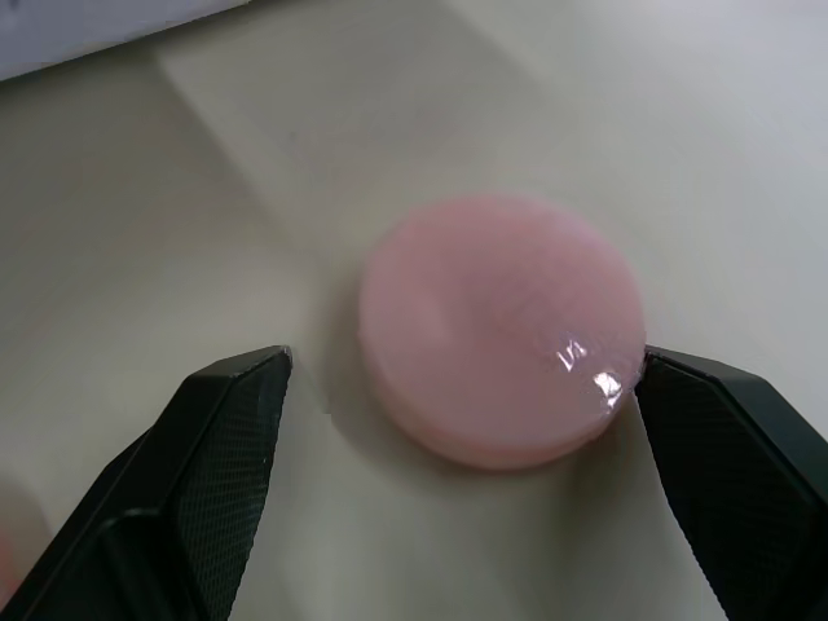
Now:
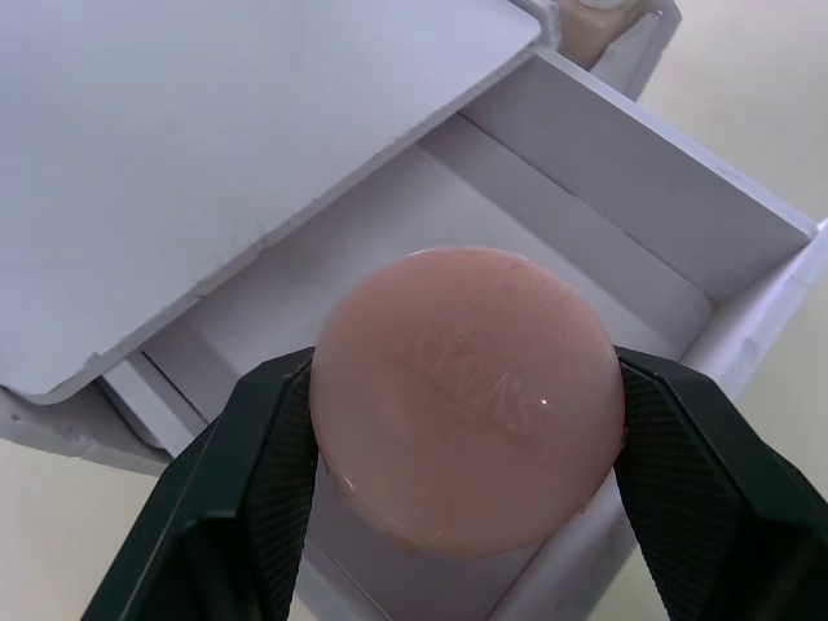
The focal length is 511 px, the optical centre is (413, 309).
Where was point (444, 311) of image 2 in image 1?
moved
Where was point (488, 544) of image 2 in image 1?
moved
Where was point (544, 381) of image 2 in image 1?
moved
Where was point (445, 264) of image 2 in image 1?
moved
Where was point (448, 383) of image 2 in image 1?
moved
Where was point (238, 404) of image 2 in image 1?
on the gripper
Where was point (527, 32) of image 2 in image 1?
out of view
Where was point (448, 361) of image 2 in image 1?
moved
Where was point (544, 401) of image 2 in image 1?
moved
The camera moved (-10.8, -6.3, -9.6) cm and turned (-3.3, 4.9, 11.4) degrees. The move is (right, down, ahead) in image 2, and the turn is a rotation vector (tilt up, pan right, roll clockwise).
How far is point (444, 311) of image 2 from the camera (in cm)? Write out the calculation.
Same point in image 1: it moved, so can't triangulate
Depth by eye: about 8.2 cm
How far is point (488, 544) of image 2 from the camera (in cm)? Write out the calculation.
Same point in image 1: it moved, so can't triangulate
Depth by eye: about 7.1 cm
